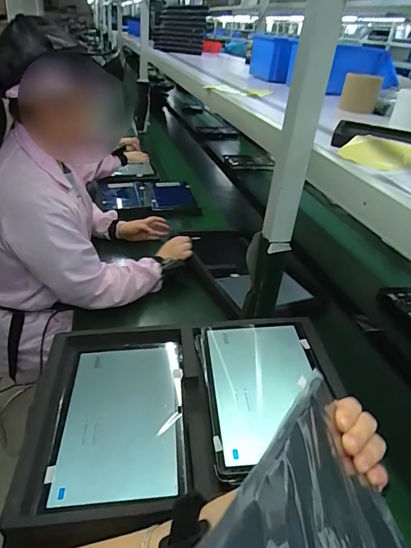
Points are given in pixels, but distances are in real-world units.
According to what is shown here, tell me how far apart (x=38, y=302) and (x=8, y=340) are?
173 mm

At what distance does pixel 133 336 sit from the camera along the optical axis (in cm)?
66.4

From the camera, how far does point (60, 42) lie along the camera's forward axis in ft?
2.850

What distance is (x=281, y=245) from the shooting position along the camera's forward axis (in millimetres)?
704

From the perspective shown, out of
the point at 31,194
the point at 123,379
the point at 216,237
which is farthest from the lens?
the point at 216,237

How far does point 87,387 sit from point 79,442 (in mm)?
90

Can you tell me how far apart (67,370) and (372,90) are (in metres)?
1.021

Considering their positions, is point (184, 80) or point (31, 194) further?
point (184, 80)

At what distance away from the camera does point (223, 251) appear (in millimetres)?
1327

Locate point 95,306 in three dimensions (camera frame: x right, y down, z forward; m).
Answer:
(-0.260, 0.078, 0.934)

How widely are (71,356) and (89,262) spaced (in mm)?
325

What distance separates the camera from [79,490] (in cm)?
46.6

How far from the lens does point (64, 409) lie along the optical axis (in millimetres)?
554

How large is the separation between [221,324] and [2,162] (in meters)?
0.629

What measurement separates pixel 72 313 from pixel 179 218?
604 millimetres

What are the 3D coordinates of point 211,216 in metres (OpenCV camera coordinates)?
(0.023, -0.222, 1.536)

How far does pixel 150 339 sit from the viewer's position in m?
0.661

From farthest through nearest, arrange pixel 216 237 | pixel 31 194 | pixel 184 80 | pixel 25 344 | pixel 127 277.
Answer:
pixel 184 80, pixel 216 237, pixel 25 344, pixel 127 277, pixel 31 194

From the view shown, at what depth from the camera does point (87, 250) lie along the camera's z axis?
91.3 centimetres

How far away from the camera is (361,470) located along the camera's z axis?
272mm

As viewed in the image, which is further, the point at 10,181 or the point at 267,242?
the point at 10,181

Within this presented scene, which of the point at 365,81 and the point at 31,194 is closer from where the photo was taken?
the point at 31,194

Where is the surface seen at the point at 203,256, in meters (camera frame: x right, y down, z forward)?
(-0.008, -0.060, 1.317)
